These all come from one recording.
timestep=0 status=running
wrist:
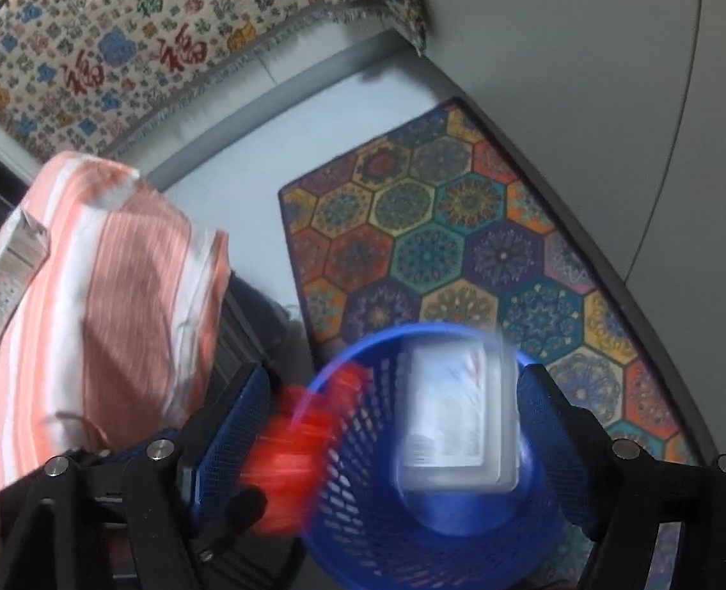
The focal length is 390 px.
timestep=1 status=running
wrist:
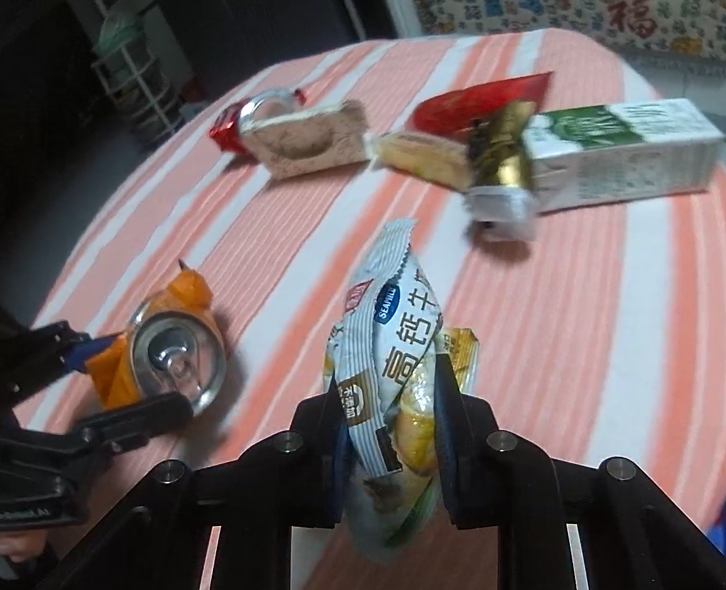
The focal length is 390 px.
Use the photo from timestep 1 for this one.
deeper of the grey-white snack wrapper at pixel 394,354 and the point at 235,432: the point at 235,432
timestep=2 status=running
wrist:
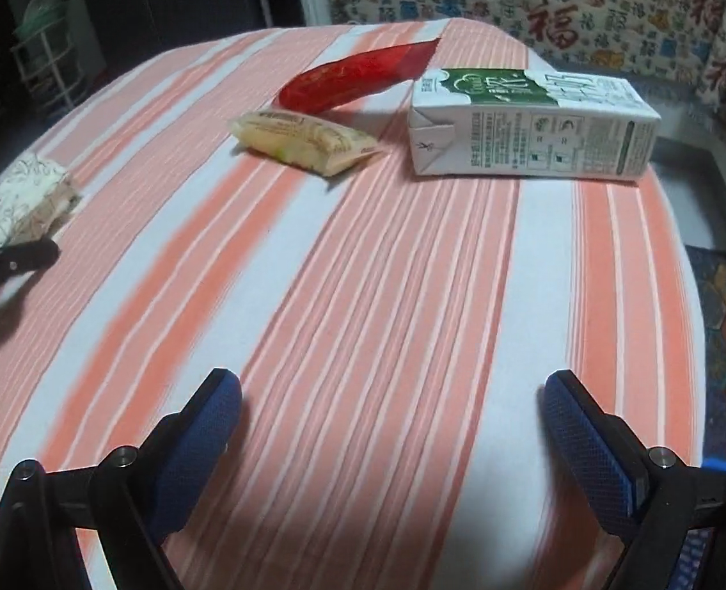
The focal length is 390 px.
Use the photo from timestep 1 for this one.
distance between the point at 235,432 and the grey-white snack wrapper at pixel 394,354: 13 centimeters
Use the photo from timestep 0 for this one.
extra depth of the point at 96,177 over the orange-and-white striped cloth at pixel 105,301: 11 centimeters
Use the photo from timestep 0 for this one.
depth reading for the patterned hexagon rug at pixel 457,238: 66 centimeters
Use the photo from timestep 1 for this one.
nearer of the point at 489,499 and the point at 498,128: the point at 489,499
